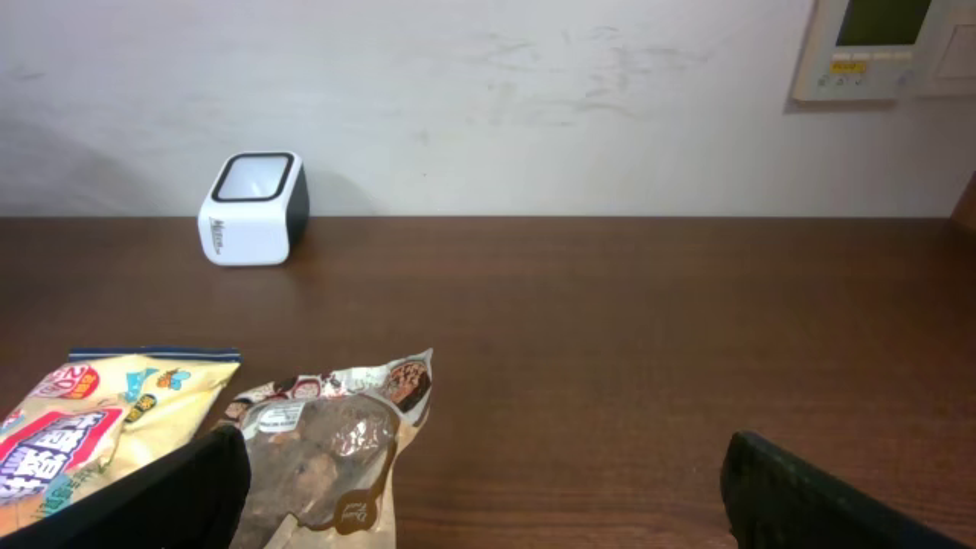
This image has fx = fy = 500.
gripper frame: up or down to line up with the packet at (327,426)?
down
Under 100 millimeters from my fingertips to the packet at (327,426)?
no
